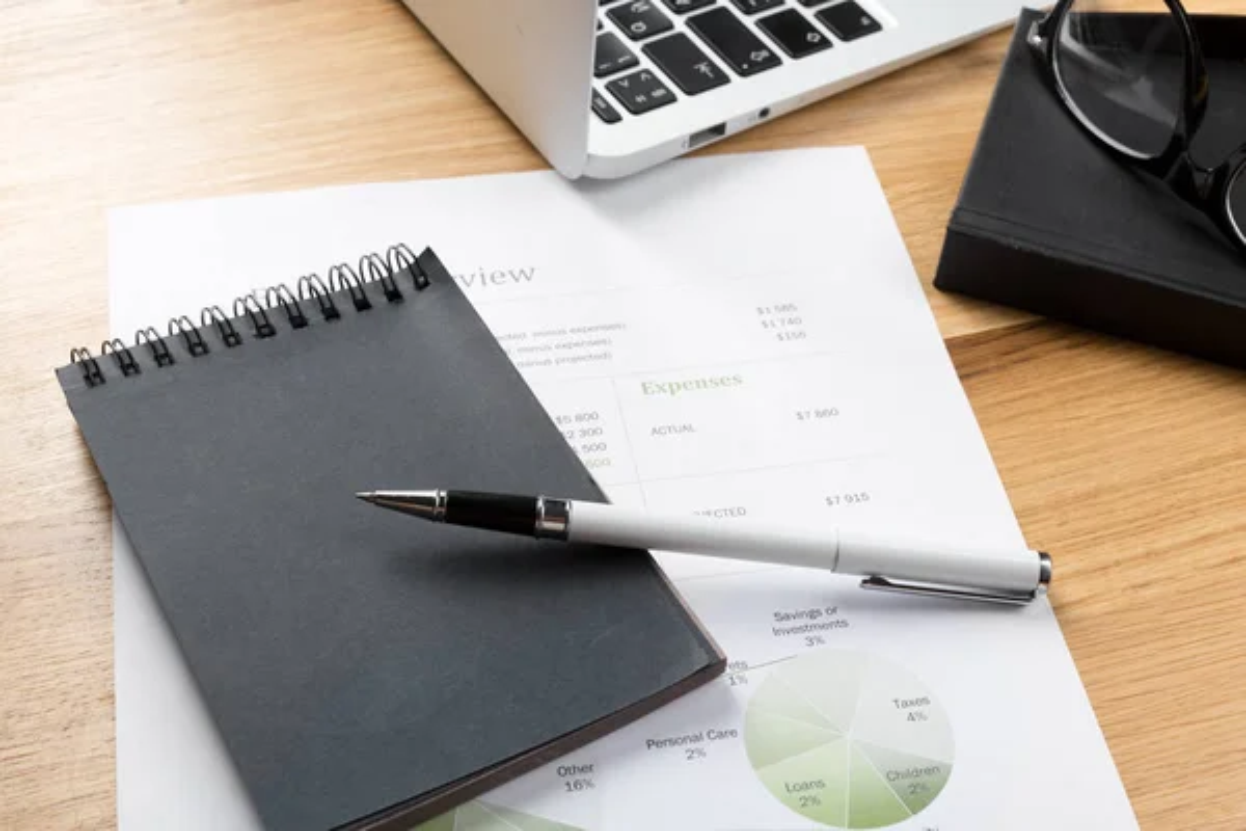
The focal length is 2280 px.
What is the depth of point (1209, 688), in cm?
50.1
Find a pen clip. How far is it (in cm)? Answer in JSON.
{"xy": [945, 593], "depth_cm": 50.7}
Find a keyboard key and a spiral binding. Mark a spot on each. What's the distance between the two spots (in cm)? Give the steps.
Keyboard key: at (686, 63), depth ≈ 59.5 cm
Spiral binding: at (260, 314), depth ≈ 52.7 cm
Difference across the image ≈ 12.2 cm
Depth difference = 59.5 - 52.7 = 6.8 cm
Total distance = √(difference across the image² + depth difference²) = √(12.2² + 6.8²) = 14.0 cm
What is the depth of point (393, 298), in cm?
53.5
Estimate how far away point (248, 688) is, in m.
0.468
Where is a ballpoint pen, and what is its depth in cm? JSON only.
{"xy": [742, 541], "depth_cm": 49.3}
